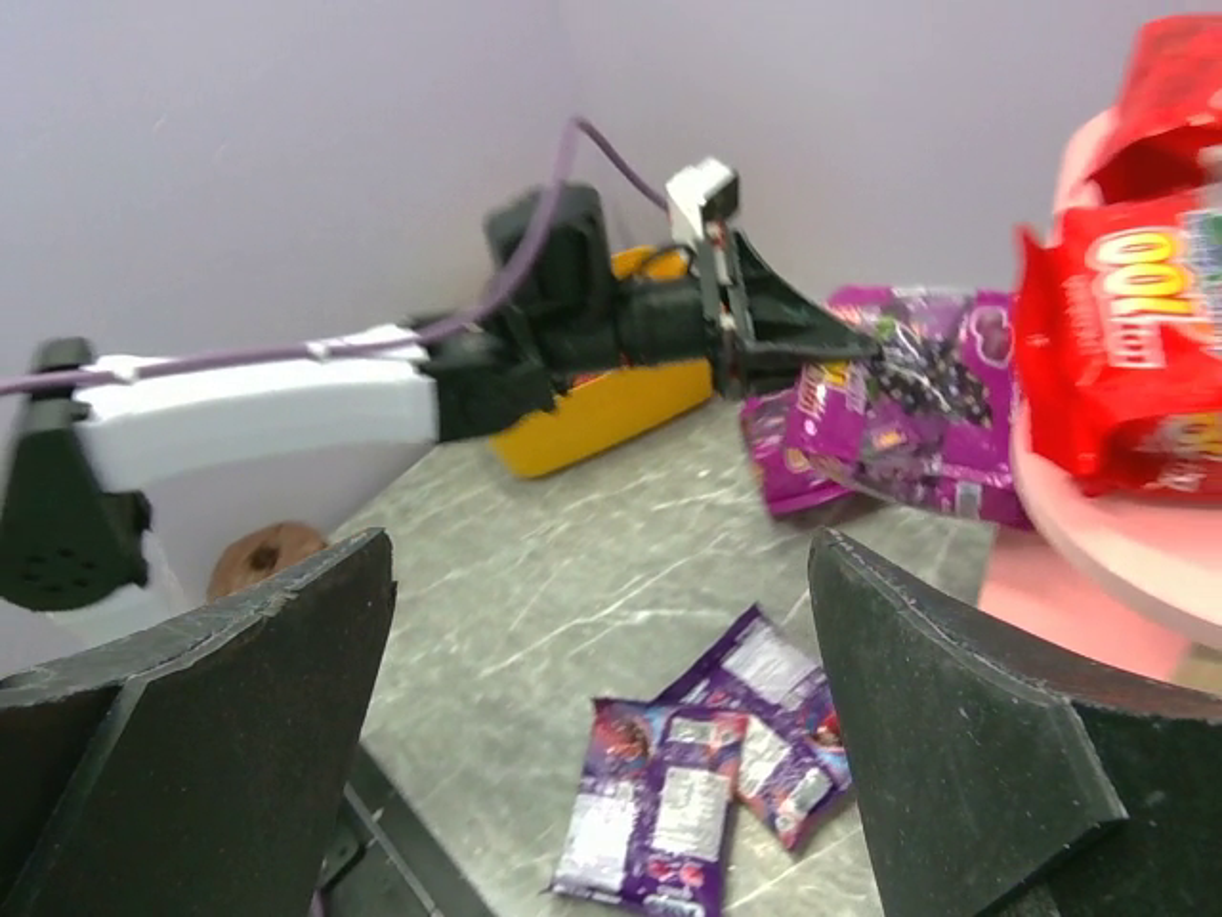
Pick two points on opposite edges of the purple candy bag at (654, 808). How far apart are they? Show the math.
Real span ~ 11.5 cm
Edge pixels: (580, 798), (725, 818)
Span in pixels = sqrt((725 - 580)**2 + (818 - 798)**2) = 146 px
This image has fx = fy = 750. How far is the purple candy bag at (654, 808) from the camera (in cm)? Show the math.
Depth = focal length * real span / span in pixels = 750 * 11.5 / 146 = 59.1 cm
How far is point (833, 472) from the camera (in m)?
0.46
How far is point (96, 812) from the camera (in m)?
0.07
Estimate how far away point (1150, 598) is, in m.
0.26
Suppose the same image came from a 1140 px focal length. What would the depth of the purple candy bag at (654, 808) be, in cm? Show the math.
Depth = focal length * real span / span in pixels = 1140 * 11.5 / 146 = 89.8 cm
